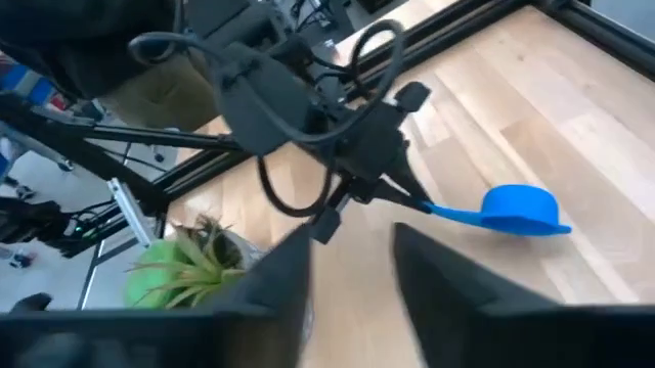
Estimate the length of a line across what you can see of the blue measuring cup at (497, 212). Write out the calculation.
Real span ≈ 4.0 cm
Edge pixels: (497, 187), (497, 230)
Span in the image = 230 - 187 = 43 px
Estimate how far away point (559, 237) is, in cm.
29.9
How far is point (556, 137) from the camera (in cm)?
35.0
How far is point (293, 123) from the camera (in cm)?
23.1
